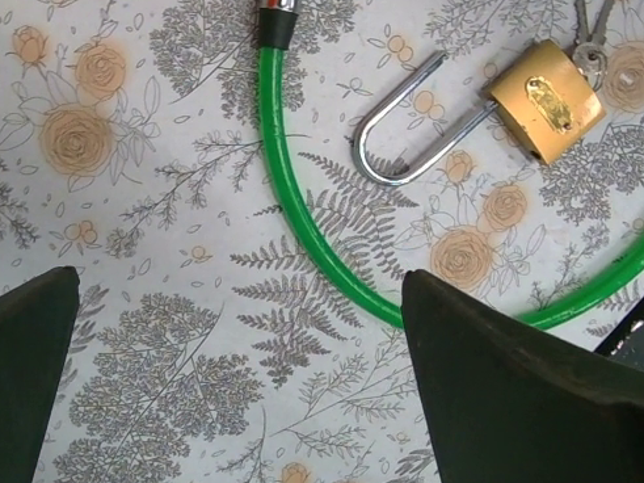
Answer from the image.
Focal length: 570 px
The distance between the lens and the brass padlock at (552, 109) is 315 millimetres.
The real width of the brass padlock at (552, 109) is roughly 48 millimetres.
